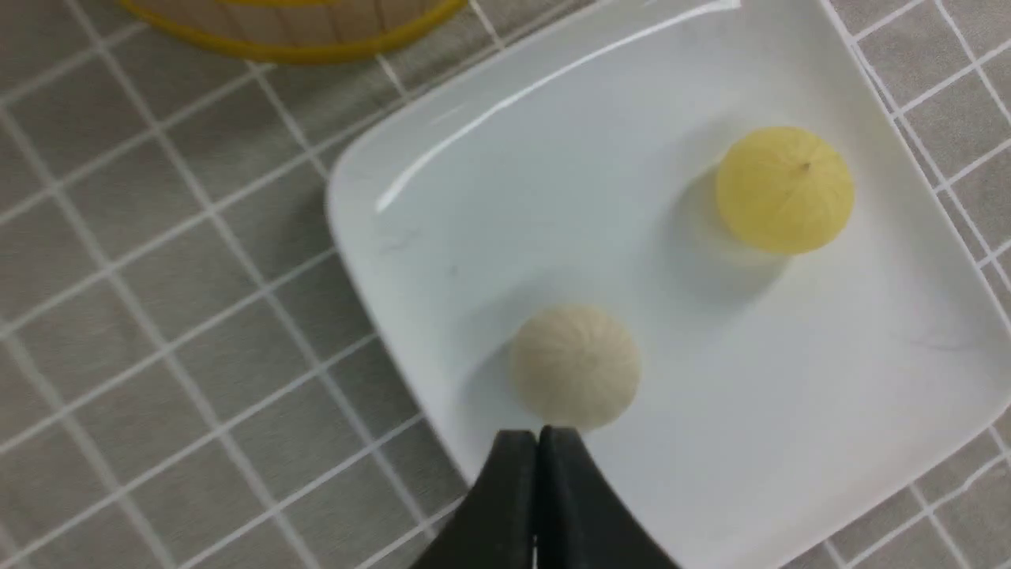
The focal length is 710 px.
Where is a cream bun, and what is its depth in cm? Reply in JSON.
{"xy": [576, 365], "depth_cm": 27.8}
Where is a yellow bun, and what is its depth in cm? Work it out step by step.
Location: (784, 189)
Opposite edges: (784, 126), (784, 254)
Apparent size = 254 - 126 = 128 px
Physical size ≈ 5.4 cm
Distance from the camera = focal length × physical size / apparent size = 710 × 5.4 / 128 = 30.0 cm
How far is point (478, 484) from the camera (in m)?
0.095
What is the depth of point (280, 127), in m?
0.306
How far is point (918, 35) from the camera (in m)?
0.344
